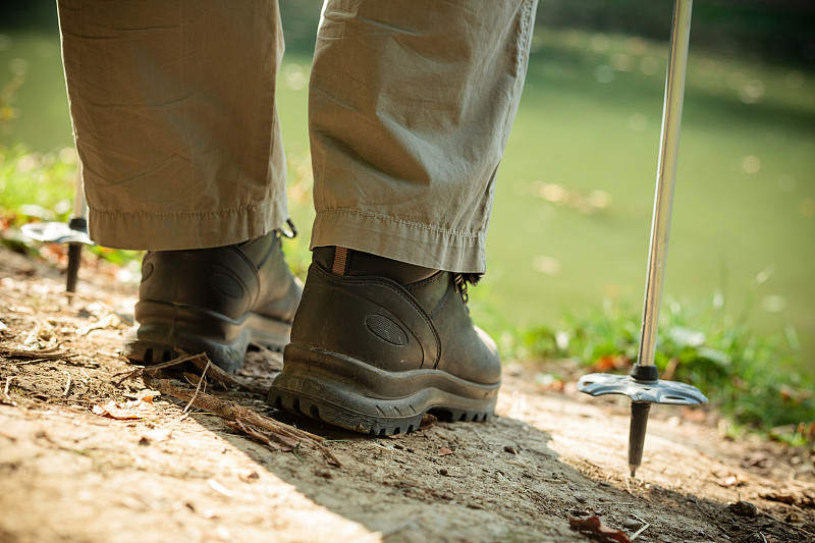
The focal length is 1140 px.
the trouser hem located at (185, 226) longest visible dimension: 21 cm
dist the trouser hem located at (185, 226) to the rubber outsole located at (373, 393): 28 cm
the trekking pole located at (66, 234) z-depth: 144 cm
